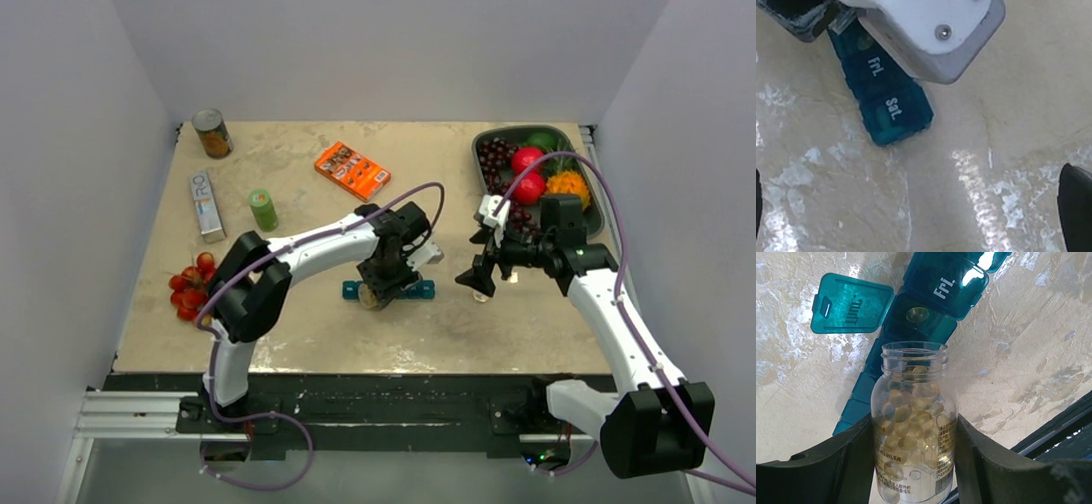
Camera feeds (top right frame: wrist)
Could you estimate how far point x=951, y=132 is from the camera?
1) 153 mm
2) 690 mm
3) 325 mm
3
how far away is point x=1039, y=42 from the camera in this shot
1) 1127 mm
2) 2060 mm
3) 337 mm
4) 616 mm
3
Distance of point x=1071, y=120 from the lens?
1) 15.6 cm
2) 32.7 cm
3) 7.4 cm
2
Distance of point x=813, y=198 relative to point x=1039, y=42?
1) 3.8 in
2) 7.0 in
2
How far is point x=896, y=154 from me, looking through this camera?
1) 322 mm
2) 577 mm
1
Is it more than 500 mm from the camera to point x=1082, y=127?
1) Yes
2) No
2
